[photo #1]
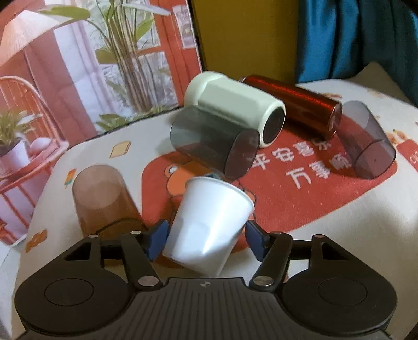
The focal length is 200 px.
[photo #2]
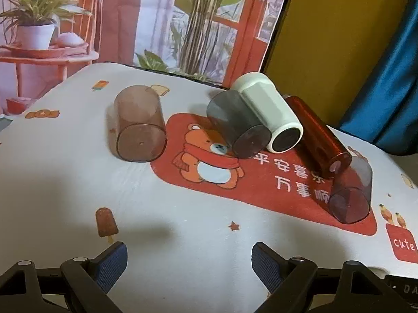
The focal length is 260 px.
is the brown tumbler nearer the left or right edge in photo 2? right
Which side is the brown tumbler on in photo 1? right
